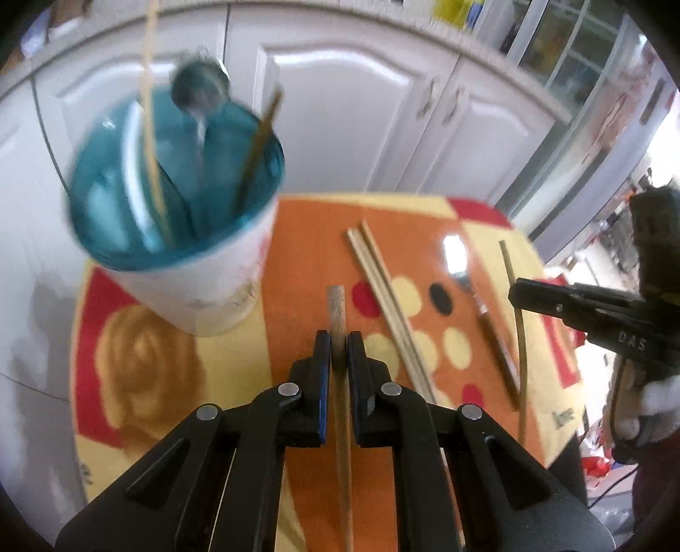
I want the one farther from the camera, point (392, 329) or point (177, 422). point (392, 329)
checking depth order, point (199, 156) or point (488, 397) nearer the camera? point (199, 156)
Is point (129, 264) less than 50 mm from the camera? nope
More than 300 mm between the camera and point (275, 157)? nope
